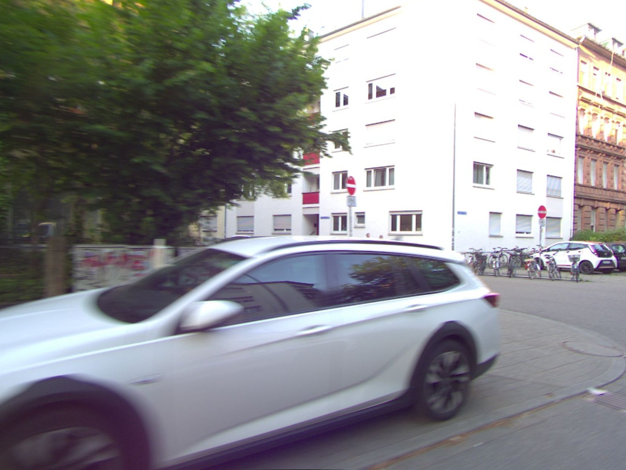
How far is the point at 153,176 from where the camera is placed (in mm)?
6769

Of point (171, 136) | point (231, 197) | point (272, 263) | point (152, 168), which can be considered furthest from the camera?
point (231, 197)

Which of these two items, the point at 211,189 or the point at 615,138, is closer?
the point at 211,189

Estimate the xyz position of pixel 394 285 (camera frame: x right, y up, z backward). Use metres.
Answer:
(0.66, -0.39, -3.11)

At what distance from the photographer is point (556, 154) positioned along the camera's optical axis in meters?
27.6

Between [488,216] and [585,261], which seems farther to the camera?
[488,216]

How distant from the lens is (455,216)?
21847 mm

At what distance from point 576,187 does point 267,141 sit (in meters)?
30.0

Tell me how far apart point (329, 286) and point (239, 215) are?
30.7 m

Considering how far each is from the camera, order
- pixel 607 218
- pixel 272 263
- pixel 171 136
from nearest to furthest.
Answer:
pixel 272 263
pixel 171 136
pixel 607 218

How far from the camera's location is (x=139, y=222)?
21.6 ft

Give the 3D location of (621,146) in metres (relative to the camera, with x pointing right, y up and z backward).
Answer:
(26.03, 7.17, -33.15)

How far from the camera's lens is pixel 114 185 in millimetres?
6591

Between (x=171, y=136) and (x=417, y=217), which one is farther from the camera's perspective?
(x=417, y=217)

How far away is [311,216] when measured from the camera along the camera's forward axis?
29.7 metres

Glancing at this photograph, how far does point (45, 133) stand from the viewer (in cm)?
608

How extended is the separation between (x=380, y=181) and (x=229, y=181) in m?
22.0

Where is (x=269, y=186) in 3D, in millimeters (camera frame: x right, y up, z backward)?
(-1371, 1453, -12078)

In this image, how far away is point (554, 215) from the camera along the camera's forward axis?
27.8 meters

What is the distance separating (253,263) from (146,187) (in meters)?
4.92

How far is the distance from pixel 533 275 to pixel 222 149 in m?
13.8

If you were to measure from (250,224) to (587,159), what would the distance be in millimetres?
26778

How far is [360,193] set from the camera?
2549cm
